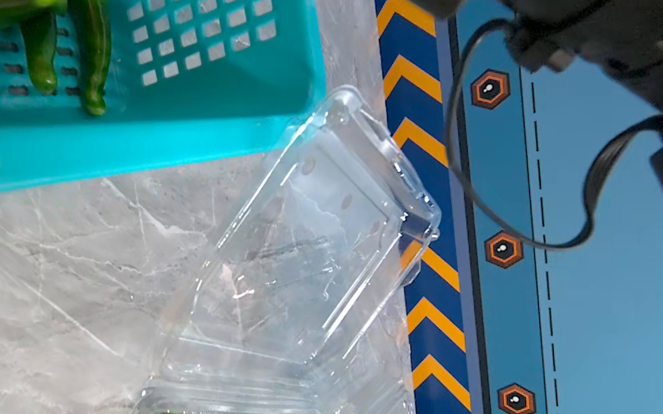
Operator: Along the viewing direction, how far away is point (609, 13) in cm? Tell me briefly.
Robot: The photo places point (609, 13) at a depth of 14.6 cm.
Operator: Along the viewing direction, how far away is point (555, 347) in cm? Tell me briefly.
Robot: The photo places point (555, 347) at a depth of 67.4 cm.
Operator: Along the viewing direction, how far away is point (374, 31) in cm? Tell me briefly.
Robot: The photo places point (374, 31) at a depth of 64.3 cm.
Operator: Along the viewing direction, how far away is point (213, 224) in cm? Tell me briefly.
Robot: The photo places point (213, 224) at a depth of 30.7 cm.
